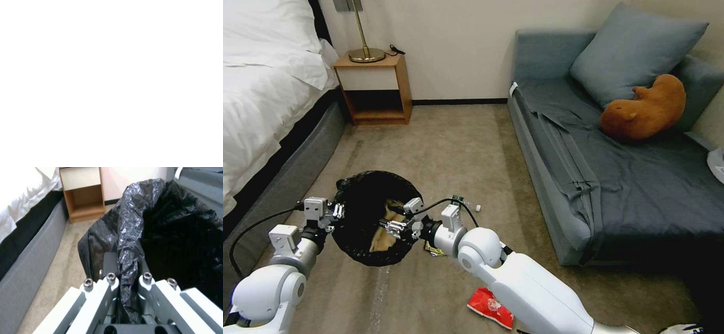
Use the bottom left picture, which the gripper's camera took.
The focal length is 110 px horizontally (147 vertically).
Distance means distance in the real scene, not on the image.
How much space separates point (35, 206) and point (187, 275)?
923 mm

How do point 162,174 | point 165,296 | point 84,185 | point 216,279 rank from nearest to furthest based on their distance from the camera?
point 165,296 < point 216,279 < point 84,185 < point 162,174

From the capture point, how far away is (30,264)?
0.64m

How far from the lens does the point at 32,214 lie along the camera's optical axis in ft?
2.44

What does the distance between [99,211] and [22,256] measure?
0.81 m

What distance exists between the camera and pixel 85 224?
123.4 centimetres

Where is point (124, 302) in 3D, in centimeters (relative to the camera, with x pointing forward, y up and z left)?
(8.6, -3.0, -1.0)

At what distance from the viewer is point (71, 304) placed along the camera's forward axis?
0.07m

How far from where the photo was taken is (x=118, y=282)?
93 mm

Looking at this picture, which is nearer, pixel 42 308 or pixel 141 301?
pixel 141 301

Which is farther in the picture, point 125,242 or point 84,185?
point 84,185

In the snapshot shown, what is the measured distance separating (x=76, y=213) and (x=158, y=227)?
123.1cm

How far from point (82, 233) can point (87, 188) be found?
1.834 ft

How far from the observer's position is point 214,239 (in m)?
0.18

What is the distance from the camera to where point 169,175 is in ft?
4.41

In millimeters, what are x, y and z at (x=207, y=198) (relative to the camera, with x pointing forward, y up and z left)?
(828, 283, -713)

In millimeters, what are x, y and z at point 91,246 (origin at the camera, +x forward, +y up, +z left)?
(164, 3, 29)

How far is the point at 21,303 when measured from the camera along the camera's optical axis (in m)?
0.56

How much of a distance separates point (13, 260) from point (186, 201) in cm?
73.3

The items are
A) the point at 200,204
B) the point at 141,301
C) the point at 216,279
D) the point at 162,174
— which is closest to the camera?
the point at 141,301

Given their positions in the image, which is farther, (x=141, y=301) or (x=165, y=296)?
(x=141, y=301)

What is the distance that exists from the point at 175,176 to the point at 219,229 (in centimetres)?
125.3

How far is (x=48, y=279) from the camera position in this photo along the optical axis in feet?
2.42
